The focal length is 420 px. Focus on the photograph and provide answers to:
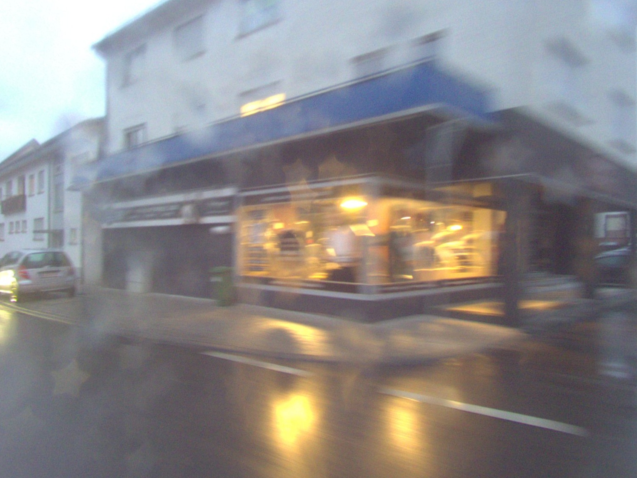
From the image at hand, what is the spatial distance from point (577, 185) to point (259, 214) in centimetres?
786

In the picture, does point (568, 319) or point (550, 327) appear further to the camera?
point (568, 319)

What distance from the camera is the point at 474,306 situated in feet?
32.3

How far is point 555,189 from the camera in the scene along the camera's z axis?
10.9 meters

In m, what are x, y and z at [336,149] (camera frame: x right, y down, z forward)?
(0.36, -1.85, 9.10)

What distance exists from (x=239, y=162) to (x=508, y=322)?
7.12m

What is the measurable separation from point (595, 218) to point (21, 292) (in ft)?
53.9

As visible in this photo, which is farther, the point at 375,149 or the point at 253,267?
the point at 253,267

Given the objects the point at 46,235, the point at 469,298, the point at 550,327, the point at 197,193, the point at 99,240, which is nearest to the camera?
the point at 550,327

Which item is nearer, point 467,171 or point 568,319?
point 467,171

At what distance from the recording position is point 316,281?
9395 millimetres

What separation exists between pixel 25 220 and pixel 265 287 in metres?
25.1

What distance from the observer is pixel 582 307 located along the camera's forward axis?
11575mm

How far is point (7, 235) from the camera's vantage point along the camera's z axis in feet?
96.9

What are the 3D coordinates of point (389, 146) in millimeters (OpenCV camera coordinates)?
(1447, -1859, 8980)

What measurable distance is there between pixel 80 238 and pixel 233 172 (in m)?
12.9

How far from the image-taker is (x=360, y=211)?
28.6ft

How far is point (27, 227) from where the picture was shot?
26.0 meters

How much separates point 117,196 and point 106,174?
2.75 feet

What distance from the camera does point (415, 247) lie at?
9.58m

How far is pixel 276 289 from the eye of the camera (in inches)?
395

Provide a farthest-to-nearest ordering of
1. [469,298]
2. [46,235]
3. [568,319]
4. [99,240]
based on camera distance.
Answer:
1. [46,235]
2. [99,240]
3. [469,298]
4. [568,319]

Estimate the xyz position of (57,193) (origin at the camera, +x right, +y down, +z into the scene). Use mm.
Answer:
(-14903, -2552, 23014)
